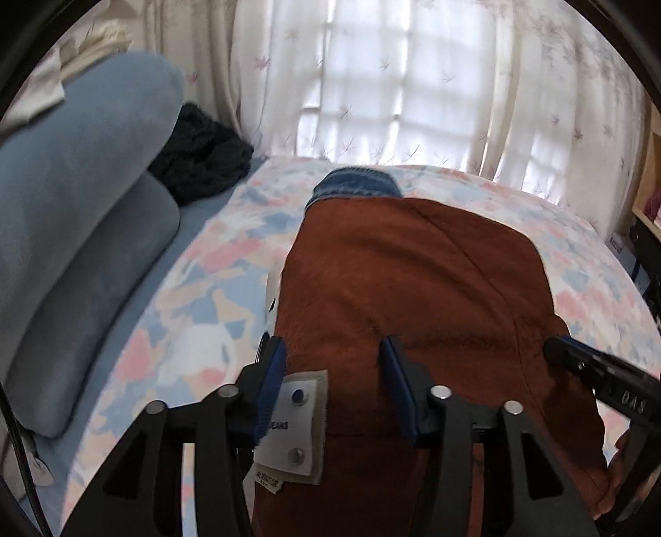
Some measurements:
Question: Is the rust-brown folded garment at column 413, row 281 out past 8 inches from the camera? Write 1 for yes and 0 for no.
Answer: 0

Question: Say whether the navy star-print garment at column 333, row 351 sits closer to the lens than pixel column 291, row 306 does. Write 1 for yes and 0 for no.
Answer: not in this picture

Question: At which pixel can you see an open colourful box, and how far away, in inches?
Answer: no open colourful box visible

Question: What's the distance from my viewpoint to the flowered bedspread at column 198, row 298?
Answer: approx. 14.7 inches

